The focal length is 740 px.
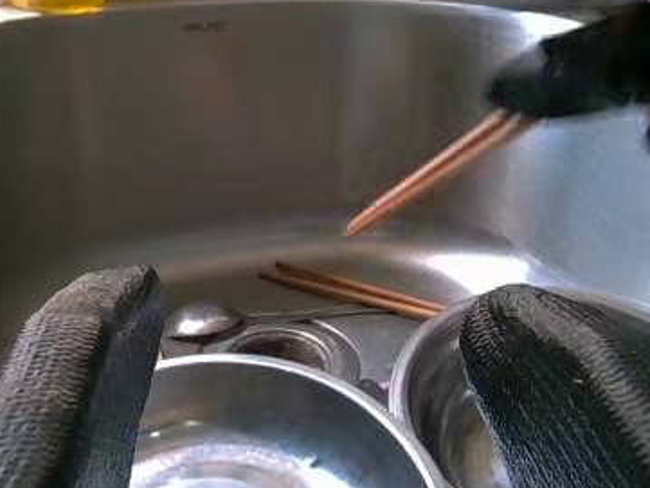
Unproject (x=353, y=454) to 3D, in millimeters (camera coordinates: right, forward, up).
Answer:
(12, 307, -88)

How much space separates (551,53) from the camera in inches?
9.07

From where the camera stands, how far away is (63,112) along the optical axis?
1.545ft

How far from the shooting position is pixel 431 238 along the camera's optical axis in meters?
0.59

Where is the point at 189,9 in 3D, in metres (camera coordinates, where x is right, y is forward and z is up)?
(-0.094, 0.502, 0.164)

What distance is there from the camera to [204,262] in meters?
0.56

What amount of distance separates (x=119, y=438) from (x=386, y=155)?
0.51 m

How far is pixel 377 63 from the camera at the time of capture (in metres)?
0.55

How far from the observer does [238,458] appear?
0.32m

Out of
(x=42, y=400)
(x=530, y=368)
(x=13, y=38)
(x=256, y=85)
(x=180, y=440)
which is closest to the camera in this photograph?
(x=42, y=400)

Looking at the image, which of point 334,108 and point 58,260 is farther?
point 334,108

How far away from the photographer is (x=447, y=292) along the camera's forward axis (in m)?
0.56

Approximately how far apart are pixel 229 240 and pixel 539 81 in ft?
1.21

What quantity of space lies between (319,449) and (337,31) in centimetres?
33.2

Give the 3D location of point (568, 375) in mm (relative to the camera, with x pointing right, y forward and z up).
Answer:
(25, 78, -14)

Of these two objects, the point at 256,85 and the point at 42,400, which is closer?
the point at 42,400

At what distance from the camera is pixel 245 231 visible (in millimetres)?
577

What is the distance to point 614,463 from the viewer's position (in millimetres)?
69

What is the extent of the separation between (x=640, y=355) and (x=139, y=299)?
0.183ft

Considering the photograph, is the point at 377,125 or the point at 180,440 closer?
the point at 180,440

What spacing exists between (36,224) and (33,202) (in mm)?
15

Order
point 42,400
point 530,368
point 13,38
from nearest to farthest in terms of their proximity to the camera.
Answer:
point 42,400 < point 530,368 < point 13,38

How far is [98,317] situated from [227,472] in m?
0.26
